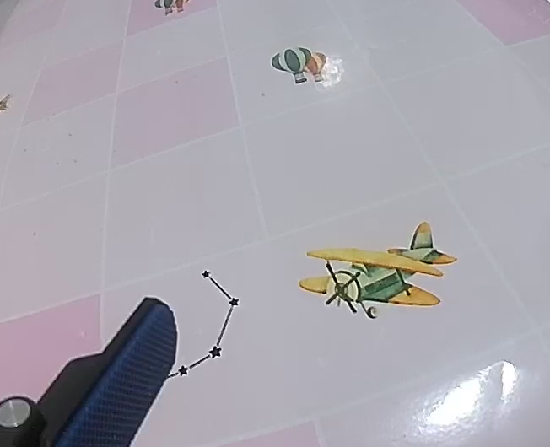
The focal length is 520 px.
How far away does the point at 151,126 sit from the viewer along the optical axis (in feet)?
1.183

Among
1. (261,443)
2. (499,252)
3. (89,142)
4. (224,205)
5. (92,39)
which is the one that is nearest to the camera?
(261,443)

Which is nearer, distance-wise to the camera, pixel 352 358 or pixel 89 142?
pixel 352 358

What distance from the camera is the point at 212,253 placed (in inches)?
10.65

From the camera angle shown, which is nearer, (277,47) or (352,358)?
(352,358)

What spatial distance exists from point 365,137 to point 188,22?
0.827ft

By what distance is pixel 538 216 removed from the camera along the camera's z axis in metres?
0.230

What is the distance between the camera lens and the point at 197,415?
0.213m

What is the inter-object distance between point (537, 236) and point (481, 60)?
155mm

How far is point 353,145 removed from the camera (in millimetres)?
297

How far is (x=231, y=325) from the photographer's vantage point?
23.9 centimetres

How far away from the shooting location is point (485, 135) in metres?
0.275

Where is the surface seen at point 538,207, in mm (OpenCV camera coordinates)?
(130, -6, 234)

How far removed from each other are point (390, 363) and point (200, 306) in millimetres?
96

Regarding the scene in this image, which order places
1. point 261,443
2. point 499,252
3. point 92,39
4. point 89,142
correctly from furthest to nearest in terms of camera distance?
1. point 92,39
2. point 89,142
3. point 499,252
4. point 261,443

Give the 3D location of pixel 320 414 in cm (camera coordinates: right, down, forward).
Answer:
(1.6, 7.7, 20.0)

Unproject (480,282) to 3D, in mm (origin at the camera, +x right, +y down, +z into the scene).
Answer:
(90, 28, 218)

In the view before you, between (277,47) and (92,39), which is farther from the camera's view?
(92,39)

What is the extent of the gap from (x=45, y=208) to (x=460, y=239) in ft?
0.865

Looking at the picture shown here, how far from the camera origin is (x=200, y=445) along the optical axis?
0.204 m

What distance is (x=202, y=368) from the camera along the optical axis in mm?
228

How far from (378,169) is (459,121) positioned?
0.060 meters

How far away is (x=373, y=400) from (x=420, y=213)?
0.327ft
